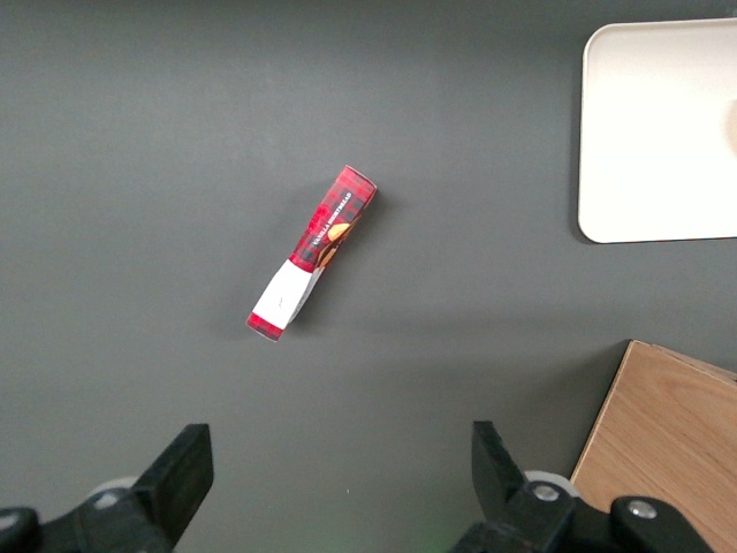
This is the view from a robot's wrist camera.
Checking: how far is the wooden two-drawer cabinet @ (674, 451) from my camera right now?
(A) 27.9 cm
(B) 47.8 cm
(C) 140.0 cm
(D) 81.8 cm
Answer: (B) 47.8 cm
How far is the wooden two-drawer cabinet @ (674, 451) located from the cream tray @ (656, 138)?
(A) 19.8 cm
(B) 37.7 cm
Answer: (B) 37.7 cm
The red cookie box @ (313, 251) — depth?
(A) 49.4 cm
(B) 96.6 cm
Answer: (A) 49.4 cm
Estimate how far from the lens the cream tray @ (656, 138) is.
(A) 161.5 cm
(B) 80.3 cm
(C) 113.9 cm
(D) 56.6 cm
Answer: (D) 56.6 cm
Estimate how far from the lens the point at (647, 36) is.
(A) 8.8 cm
(B) 29.8 cm
(C) 16.2 cm
(D) 54.7 cm
Answer: (D) 54.7 cm
How far off is the point at (45, 447) from whoever took this picture?
(A) 39.5 cm
(B) 62.0 cm
(C) 97.4 cm
(D) 25.2 cm
Answer: (B) 62.0 cm
Give me the range from the camera to the point at (67, 112).
(A) 55.4 cm
(B) 77.8 cm
Answer: (A) 55.4 cm
